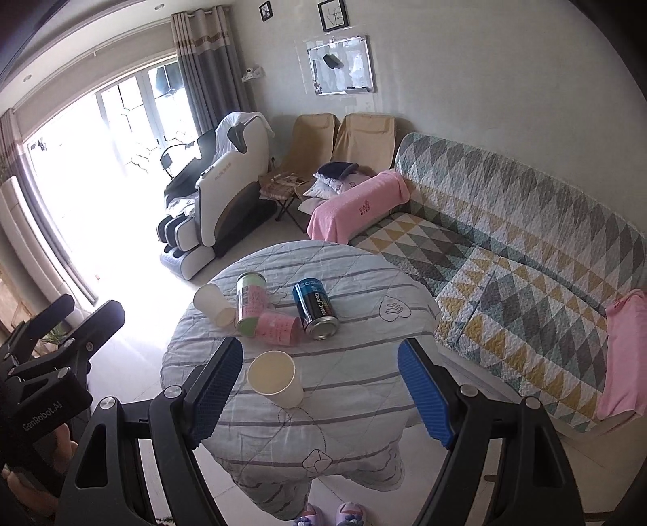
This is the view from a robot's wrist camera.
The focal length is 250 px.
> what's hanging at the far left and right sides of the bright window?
long curtains
> What's the real length of the blue can at column 316, row 310, longest dimension?
4.8 in
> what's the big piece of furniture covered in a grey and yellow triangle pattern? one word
sofa
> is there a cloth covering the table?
yes, a grey striped one
> Given the green-pink can at column 250, row 304 and the round table at column 364, row 364, return the one farther from the camera.
The green-pink can
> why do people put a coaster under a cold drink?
to protect the table from moisture
> Set the gripper width for the blue can at column 316, row 310: how wide is it?
2.4 in
